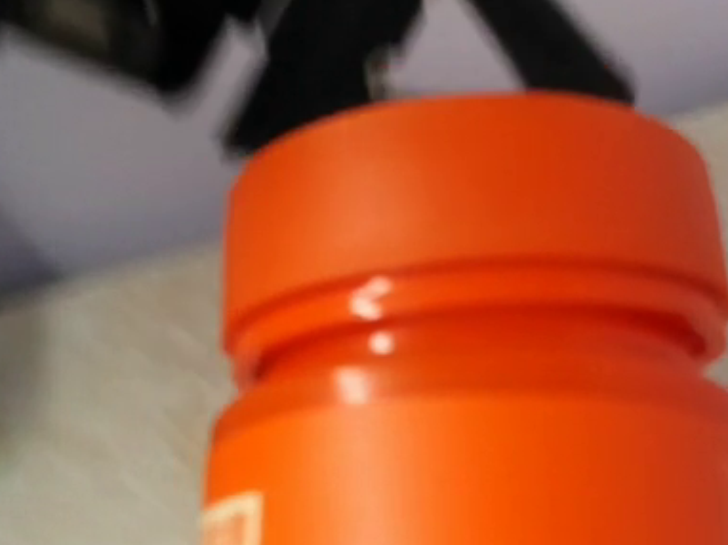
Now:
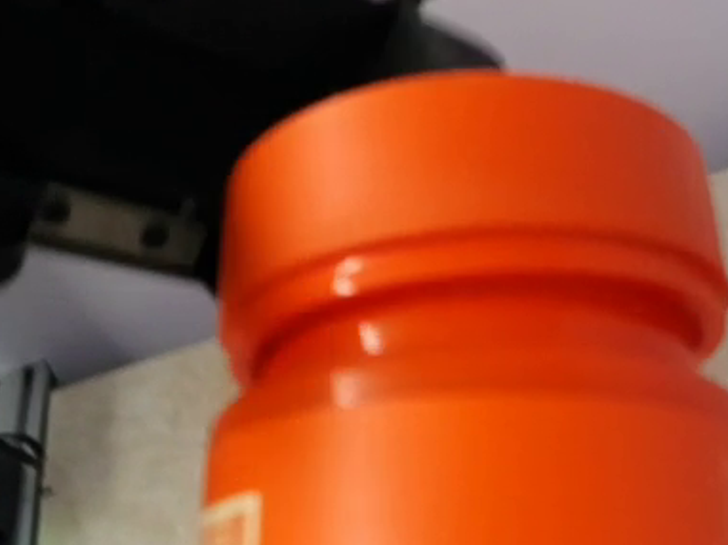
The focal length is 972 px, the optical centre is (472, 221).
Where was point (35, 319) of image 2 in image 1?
out of view
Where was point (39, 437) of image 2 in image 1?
out of view
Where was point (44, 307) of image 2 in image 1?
out of view
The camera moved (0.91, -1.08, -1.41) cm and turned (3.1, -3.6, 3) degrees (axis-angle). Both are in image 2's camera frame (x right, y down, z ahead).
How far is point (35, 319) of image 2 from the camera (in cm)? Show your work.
In image 1: out of view, so can't triangulate
Estimated depth ≈ 71.1 cm
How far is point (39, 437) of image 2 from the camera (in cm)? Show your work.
In image 1: out of view, so can't triangulate
Estimated depth ≈ 63.0 cm
